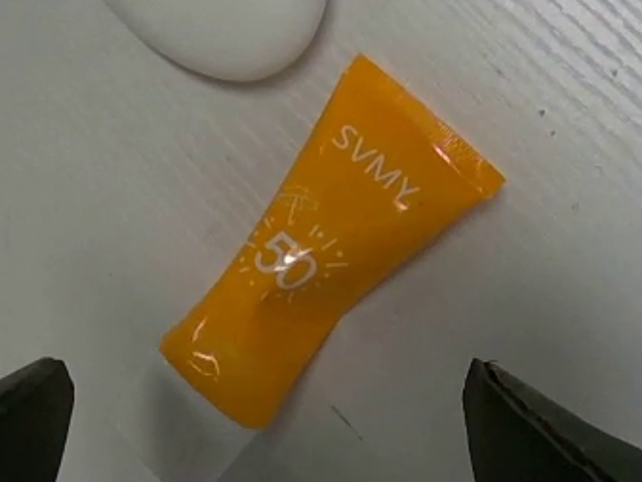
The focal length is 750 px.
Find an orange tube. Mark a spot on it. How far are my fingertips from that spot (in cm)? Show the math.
Where the fingertips would meet: pixel (266, 378), depth ≈ 14.9 cm
Orange tube: pixel (383, 178), depth ≈ 17.4 cm
Forward = object depth - fingertip depth = 17.4 - 14.9 = 2.5 cm
Right of the fingertips ≈ 2.6 cm
Down from the fingertips ≈ -4.4 cm
Distance = √(forward² + right² + down²) = √(2.5² + 2.6² + (-4.4)²) = 5.7 cm
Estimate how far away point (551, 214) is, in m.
0.18
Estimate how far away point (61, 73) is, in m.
0.21
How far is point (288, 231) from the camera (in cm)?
17.6
